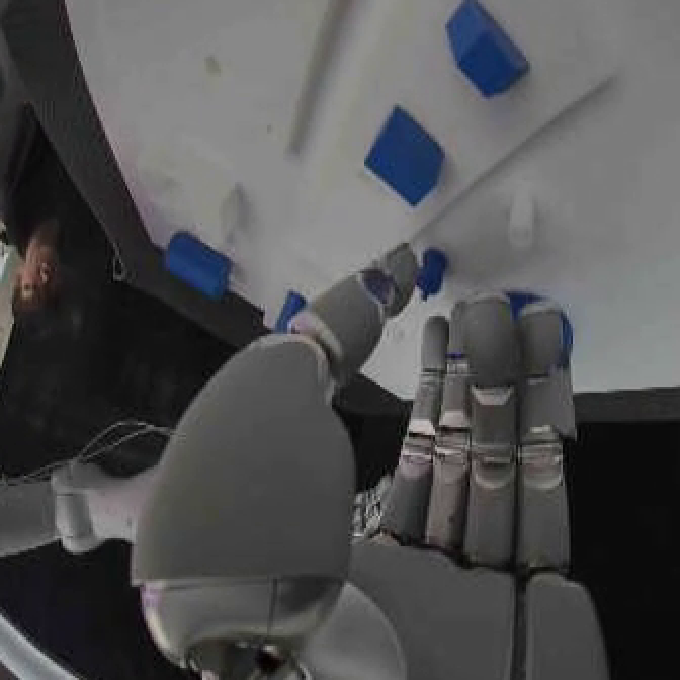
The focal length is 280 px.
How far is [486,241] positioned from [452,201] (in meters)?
0.028

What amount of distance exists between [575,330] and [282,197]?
177 millimetres

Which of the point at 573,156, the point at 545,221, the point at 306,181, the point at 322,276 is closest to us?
the point at 573,156

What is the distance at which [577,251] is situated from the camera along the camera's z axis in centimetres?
8.6

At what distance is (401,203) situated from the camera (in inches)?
4.57

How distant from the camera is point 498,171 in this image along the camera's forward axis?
8.5 centimetres

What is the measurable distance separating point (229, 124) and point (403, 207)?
0.298 ft

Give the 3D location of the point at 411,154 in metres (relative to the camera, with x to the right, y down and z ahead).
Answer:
(0.021, -0.047, 0.078)

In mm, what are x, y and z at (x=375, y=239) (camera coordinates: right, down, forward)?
(19, -44, 145)

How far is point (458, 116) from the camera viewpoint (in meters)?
0.073

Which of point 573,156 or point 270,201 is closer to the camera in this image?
point 573,156

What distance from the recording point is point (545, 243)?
0.094 m

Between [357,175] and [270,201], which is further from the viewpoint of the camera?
[270,201]

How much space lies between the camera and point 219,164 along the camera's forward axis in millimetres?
148

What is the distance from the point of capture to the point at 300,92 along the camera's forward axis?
0.090 metres

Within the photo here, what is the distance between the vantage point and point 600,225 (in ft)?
0.238

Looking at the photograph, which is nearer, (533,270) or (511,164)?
(511,164)

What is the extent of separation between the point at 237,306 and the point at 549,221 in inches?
14.25

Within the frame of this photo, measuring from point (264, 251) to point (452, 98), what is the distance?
169 mm

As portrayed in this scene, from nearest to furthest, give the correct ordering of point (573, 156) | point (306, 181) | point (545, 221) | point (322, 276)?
1. point (573, 156)
2. point (545, 221)
3. point (306, 181)
4. point (322, 276)

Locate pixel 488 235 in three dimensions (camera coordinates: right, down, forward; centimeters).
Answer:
(6.5, -3.9, 10.9)

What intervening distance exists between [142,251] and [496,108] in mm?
461

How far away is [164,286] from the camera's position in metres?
0.467
